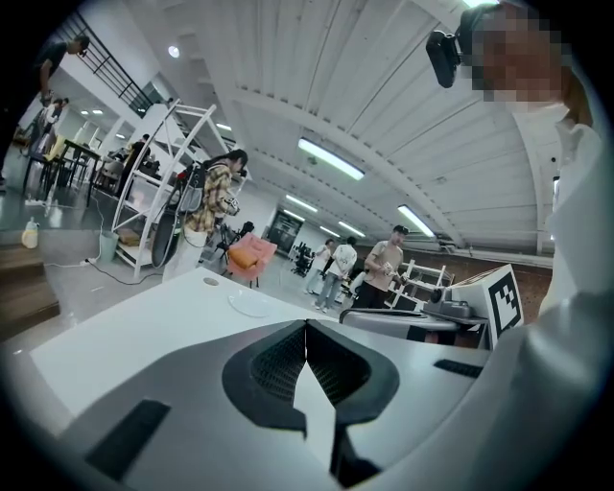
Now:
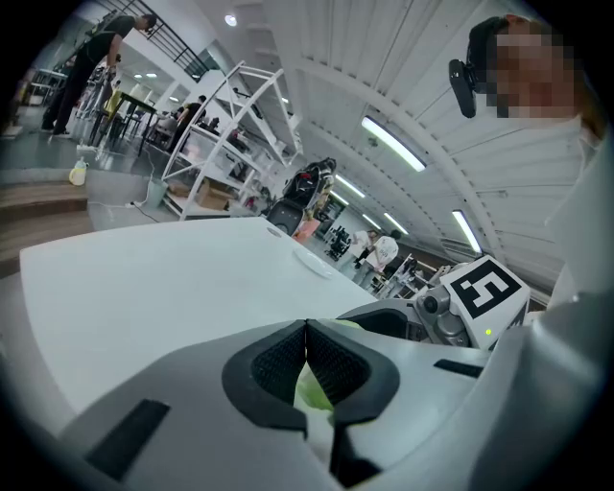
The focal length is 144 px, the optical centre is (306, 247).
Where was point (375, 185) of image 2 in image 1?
[324, 198]
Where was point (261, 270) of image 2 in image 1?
[190, 329]
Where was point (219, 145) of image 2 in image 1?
[161, 189]
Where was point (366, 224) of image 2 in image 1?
[326, 235]
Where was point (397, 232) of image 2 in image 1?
[353, 238]
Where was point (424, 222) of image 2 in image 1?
[376, 221]
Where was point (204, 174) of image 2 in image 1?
[151, 220]
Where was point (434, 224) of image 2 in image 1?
[385, 222]
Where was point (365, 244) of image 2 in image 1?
[327, 254]
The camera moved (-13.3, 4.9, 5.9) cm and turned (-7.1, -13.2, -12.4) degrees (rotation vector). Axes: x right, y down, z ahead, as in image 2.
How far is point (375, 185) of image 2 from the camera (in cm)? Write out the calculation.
Same point in image 1: (324, 198)
Lens distortion: too large to triangulate
Depth ≈ 405.1 cm
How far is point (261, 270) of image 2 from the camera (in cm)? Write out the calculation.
Same point in image 1: (190, 329)
Lens distortion: too large to triangulate
Depth ≈ 24.7 cm
